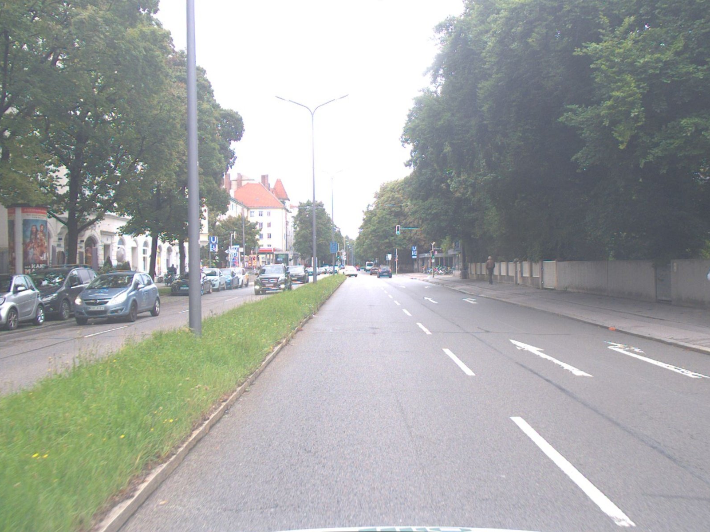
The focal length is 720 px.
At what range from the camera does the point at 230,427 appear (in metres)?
6.89

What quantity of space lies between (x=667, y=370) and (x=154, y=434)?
27.2ft

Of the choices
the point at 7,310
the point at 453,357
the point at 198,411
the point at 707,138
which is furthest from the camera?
the point at 7,310

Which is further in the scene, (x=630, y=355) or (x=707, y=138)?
(x=707, y=138)

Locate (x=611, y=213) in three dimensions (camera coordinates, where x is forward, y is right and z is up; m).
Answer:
(23.71, 8.58, 1.66)

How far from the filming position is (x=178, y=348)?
9.54 metres

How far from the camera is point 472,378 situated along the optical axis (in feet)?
32.6

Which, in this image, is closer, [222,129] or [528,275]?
[528,275]

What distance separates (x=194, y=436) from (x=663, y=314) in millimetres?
17543

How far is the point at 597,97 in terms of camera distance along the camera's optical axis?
19.8 m

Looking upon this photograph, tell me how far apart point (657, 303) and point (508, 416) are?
18.8 metres

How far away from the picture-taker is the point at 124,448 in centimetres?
482

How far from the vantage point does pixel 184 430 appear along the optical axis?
5.88 meters

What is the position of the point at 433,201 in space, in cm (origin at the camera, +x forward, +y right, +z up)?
(5583, 617, 480)

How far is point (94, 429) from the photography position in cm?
536

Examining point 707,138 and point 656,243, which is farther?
point 656,243

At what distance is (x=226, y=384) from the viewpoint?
7.72 metres

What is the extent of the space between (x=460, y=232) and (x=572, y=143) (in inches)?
1463

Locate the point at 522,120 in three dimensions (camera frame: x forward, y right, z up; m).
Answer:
(23.86, 5.61, 4.65)

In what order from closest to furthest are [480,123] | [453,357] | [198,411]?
[198,411], [453,357], [480,123]

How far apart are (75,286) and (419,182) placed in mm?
36893

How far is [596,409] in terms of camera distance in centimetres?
765

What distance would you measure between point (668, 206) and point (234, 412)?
24.1 meters
